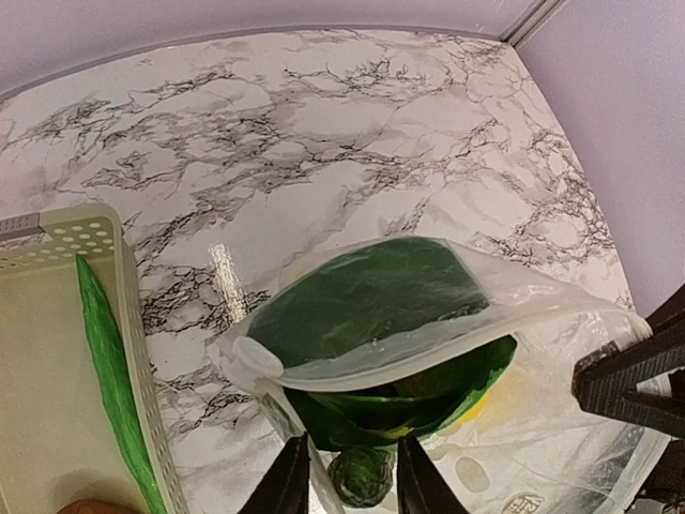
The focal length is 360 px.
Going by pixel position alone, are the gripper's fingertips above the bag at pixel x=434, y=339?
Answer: No
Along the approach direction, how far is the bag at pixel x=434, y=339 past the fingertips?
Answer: 1.7 cm
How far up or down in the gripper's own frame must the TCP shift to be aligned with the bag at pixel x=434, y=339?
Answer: Up: 2.8 cm
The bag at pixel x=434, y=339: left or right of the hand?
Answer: Right
